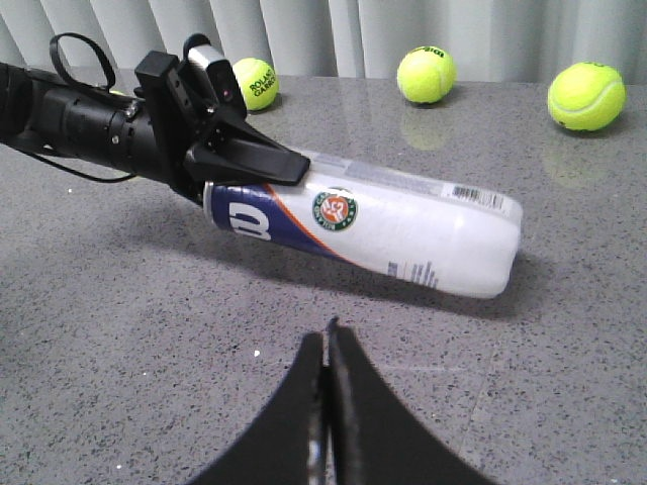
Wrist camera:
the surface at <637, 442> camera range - 10.3 inches.
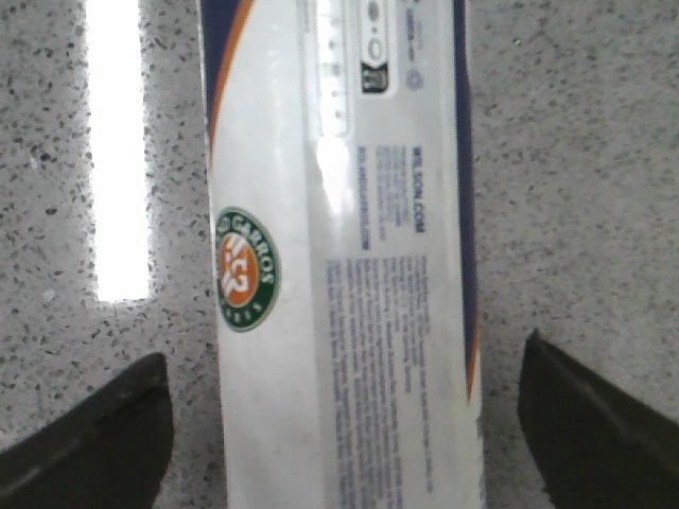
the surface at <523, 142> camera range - 8.1 inches.
